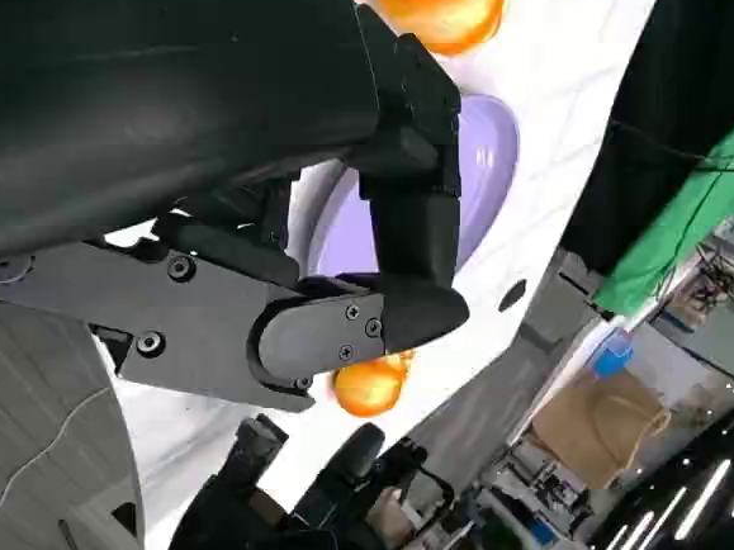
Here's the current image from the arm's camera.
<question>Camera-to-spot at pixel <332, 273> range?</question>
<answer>about 356 mm</answer>
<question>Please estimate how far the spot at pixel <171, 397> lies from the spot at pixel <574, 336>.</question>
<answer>about 1031 mm</answer>
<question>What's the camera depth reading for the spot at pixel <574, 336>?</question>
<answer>about 1149 mm</answer>
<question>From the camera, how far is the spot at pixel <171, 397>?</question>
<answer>about 320 mm</answer>
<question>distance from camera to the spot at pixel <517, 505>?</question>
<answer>about 4096 mm</answer>
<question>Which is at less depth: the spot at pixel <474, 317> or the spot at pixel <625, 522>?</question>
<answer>the spot at pixel <474, 317></answer>
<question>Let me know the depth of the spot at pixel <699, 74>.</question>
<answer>about 634 mm</answer>
